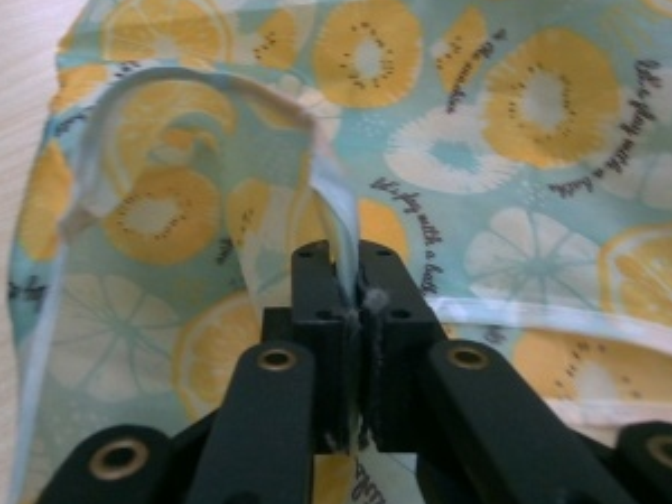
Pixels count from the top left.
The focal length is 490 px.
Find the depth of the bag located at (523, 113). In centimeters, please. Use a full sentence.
The camera sees the bag located at (523, 113) at a depth of 17.4 cm.
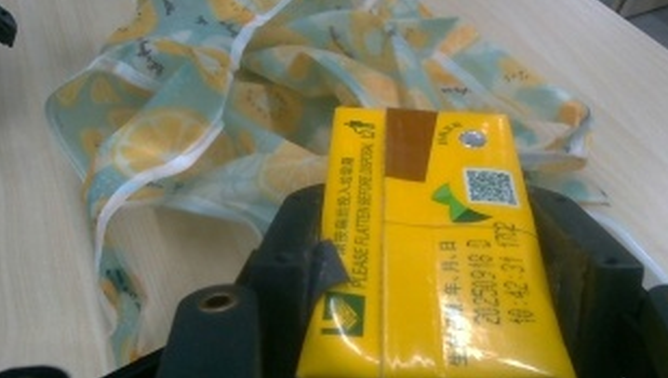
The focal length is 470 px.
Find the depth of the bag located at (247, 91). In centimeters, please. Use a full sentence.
The camera sees the bag located at (247, 91) at a depth of 31.1 cm.
